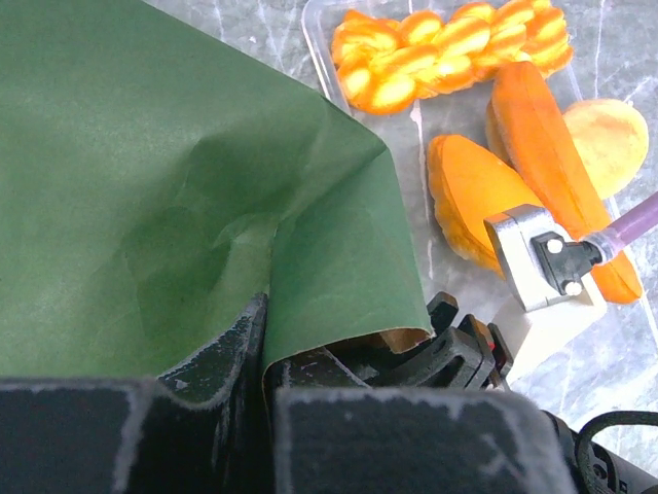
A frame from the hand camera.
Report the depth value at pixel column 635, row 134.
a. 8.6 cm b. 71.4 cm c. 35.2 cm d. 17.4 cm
c. 35.2 cm

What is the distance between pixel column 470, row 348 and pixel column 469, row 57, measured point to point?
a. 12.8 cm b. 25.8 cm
b. 25.8 cm

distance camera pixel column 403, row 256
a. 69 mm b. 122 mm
b. 122 mm

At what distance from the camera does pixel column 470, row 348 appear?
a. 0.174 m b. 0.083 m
a. 0.174 m

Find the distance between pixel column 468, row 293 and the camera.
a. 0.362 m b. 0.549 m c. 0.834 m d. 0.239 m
a. 0.362 m

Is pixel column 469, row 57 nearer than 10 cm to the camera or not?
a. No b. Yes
a. No

